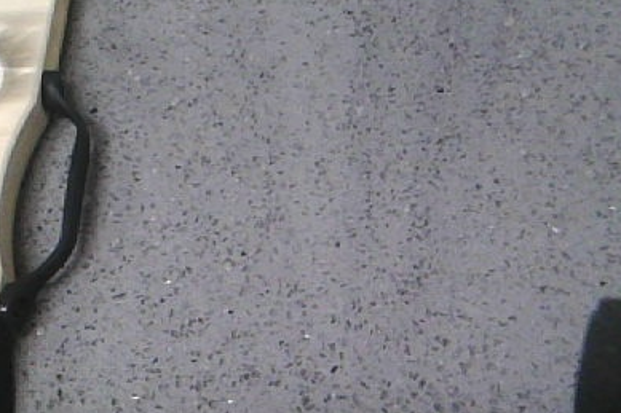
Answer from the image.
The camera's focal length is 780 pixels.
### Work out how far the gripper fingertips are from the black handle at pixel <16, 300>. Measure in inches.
7.3 inches.

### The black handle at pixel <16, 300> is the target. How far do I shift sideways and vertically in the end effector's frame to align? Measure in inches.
Left by 3.9 inches / down by 2.9 inches.

